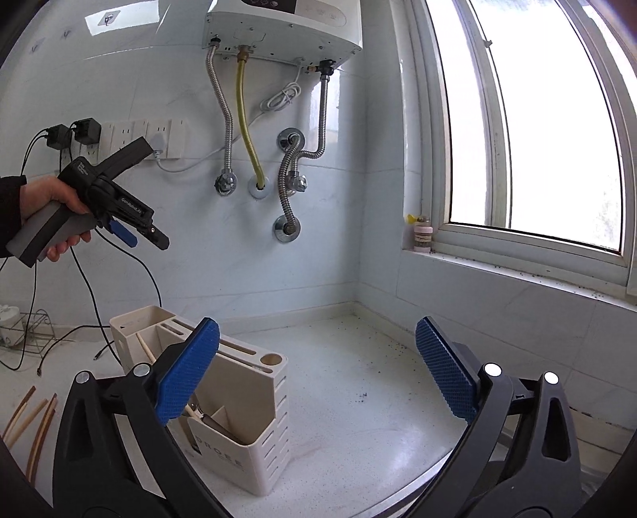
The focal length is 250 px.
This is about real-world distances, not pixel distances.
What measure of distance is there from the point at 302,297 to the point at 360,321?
170 millimetres

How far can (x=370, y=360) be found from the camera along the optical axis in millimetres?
453

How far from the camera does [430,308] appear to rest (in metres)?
0.459

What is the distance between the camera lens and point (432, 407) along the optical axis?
30.0cm

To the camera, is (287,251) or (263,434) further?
(287,251)

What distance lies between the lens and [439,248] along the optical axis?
50.3 centimetres

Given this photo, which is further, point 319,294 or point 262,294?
point 319,294

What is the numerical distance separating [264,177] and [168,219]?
0.731 ft

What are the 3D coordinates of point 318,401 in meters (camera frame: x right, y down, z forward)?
(0.003, 0.236, 0.336)

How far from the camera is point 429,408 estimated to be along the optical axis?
0.299m

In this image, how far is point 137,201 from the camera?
20.7cm

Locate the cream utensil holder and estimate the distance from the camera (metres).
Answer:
(239, 454), 0.139 metres

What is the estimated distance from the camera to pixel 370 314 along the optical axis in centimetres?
62.4

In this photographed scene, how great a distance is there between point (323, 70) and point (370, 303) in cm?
60.7

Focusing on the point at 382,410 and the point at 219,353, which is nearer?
the point at 219,353

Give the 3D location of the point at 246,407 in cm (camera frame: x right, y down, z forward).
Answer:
(-6.3, 13.9, 18.2)

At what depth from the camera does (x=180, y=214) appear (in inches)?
17.57

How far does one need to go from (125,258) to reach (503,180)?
31.96 inches
